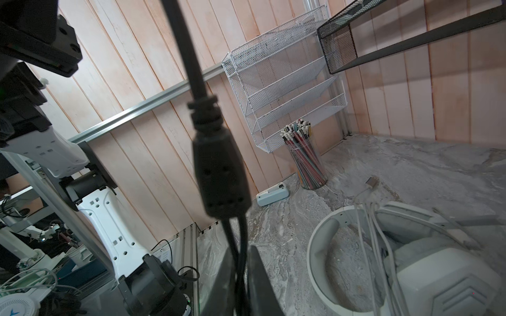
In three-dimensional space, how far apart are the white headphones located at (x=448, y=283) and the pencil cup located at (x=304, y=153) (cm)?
35.4 centimetres.
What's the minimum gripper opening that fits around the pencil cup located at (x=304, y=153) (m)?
0.072 metres.
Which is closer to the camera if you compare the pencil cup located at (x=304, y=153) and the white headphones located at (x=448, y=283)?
The white headphones.
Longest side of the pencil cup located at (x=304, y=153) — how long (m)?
0.147 metres.
